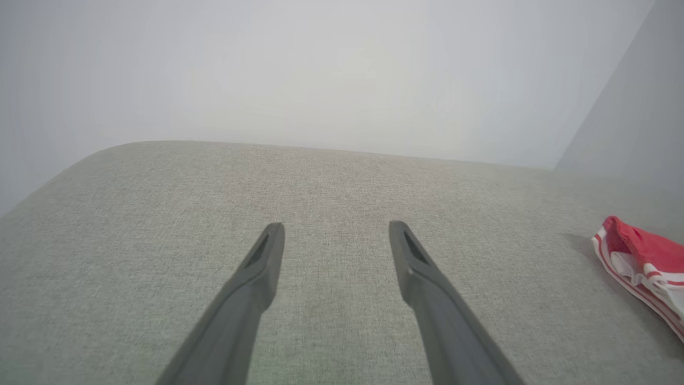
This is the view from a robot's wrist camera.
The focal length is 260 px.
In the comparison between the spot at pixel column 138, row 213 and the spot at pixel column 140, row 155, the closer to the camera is the spot at pixel column 138, row 213.
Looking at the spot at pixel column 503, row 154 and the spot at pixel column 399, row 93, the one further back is the spot at pixel column 503, row 154.
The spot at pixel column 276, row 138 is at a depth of 606 millimetres.
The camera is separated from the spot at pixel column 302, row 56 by 519 millimetres.
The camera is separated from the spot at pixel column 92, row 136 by 571 millimetres.
